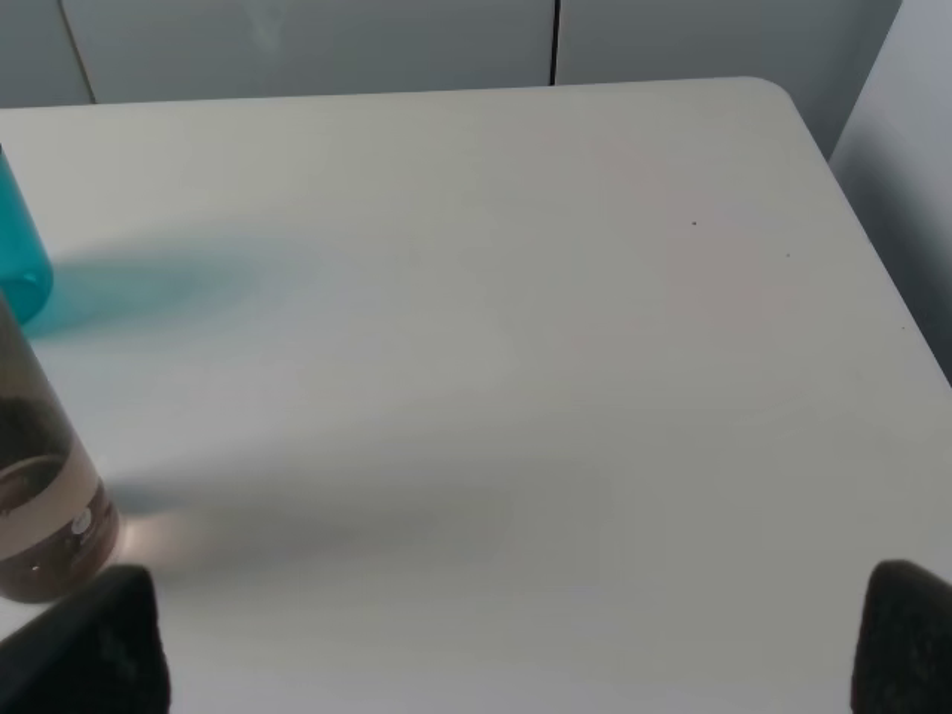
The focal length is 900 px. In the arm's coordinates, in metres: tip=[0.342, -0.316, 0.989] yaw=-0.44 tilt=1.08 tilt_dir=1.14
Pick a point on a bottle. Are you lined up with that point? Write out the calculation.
Bottle: at (37, 490)
Spot straight below the gripper: below the picture
Offset right in the picture: about -0.163 m
Offset up in the picture: about 0.129 m
Picture right, in the arm's axes = (cos(yaw), sin(yaw)) = (cos(-0.44), sin(-0.44)) = (0.905, -0.426)
Picture up, in the arm's axes = (-sin(yaw), cos(yaw)) = (0.426, 0.905)
Move = offset right * picture right + offset up * picture up = -0.163 * (0.905, -0.426) + 0.129 * (0.426, 0.905) = (-0.093, 0.186) m
Target = tip + move = (0.342, -0.316) + (-0.093, 0.186) = (0.249, -0.130) m
Length of the move = sqrt((-0.093)^2 + 0.186^2) = 0.208 m
Lined up (within 0.02 m)? 0.208 >= 0.02, so no
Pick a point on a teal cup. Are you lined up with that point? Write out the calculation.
Teal cup: at (20, 253)
Spot straight below the gripper: below the picture
Offset right in the picture: about -0.238 m
Offset up in the picture: about 0.302 m
Picture right, in the arm's axes = (cos(yaw), sin(yaw)) = (cos(-0.44), sin(-0.44)) = (0.905, -0.426)
Picture up, in the arm's axes = (-sin(yaw), cos(yaw)) = (0.426, 0.905)
Move = offset right * picture right + offset up * picture up = -0.238 * (0.905, -0.426) + 0.302 * (0.426, 0.905) = (-0.087, 0.375) m
Target = tip + move = (0.342, -0.316) + (-0.087, 0.375) = (0.255, 0.059) m
Length of the move = sqrt((-0.087)^2 + 0.375^2) = 0.385 m
Lined up (within 0.02 m)? 0.385 >= 0.02, so no
